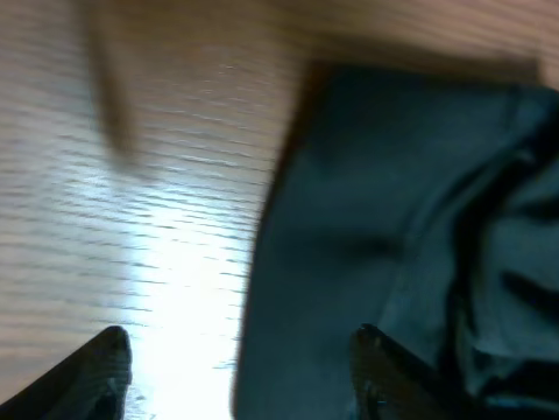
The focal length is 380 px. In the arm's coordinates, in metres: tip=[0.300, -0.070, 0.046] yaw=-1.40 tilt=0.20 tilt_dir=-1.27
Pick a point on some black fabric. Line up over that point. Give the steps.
Black fabric: pixel (436, 233)
Where the gripper would land: (209, 237)
Offset right in the image ≈ 0.089 m
Offset up in the image ≈ 0.002 m
Image right, in the arm's axes = (cos(yaw), sin(yaw)) = (cos(-1.40), sin(-1.40)) = (0.170, -0.985)
Image up, in the arm's axes = (-sin(yaw), cos(yaw)) = (0.985, 0.170)
Move = offset right × image right + offset up × image up = 0.089 × (0.170, -0.985) + 0.002 × (0.985, 0.170) = (0.017, -0.087) m
New position = tip + move = (0.300, -0.070) + (0.017, -0.087) = (0.317, -0.157) m
Distance to move = √(0.017² + (-0.087)²) = 0.089 m
Lined up to begin with (within 0.02 m)? 0.089 ≥ 0.02, so no
